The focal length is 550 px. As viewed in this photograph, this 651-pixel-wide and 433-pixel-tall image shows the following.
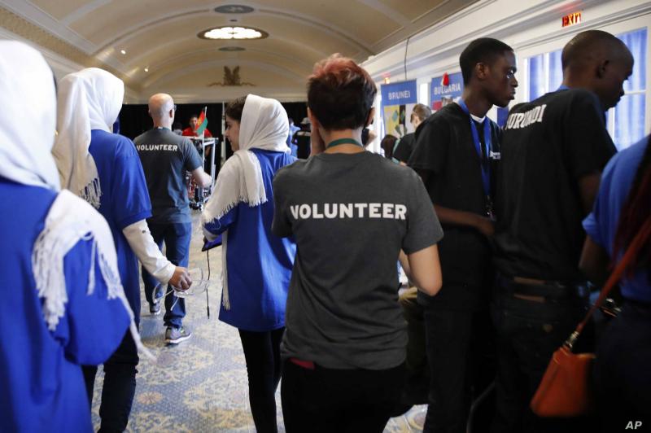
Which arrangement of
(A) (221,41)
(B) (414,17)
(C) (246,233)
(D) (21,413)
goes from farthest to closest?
(A) (221,41), (B) (414,17), (C) (246,233), (D) (21,413)

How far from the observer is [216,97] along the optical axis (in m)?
18.9

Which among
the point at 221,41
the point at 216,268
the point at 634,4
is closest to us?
the point at 634,4

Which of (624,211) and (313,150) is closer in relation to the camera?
(624,211)

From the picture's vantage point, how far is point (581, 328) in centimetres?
132

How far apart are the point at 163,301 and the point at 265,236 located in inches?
114

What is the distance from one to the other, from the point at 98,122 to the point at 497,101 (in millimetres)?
1466

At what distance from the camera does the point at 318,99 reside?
133 cm

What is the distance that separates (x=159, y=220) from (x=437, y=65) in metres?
4.73

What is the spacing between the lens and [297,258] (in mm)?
1427

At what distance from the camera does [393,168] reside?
4.37 feet

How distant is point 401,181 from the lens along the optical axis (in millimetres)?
1312

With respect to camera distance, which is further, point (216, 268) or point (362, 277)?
point (216, 268)

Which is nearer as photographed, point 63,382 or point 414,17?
point 63,382

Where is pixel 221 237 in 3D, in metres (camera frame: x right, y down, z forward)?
(-0.43, 0.09, 2.28)

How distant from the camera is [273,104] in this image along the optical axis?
225 cm

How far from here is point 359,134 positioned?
138 cm

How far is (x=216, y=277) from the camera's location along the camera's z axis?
19.1 feet

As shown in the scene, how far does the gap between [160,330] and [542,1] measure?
13.1 ft

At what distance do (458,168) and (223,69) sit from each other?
1788cm

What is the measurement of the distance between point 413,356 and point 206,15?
11526 mm

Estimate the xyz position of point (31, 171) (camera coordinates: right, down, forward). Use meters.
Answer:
(-0.56, -0.09, 1.03)

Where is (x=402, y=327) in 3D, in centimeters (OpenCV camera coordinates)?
(19, 28, 137)
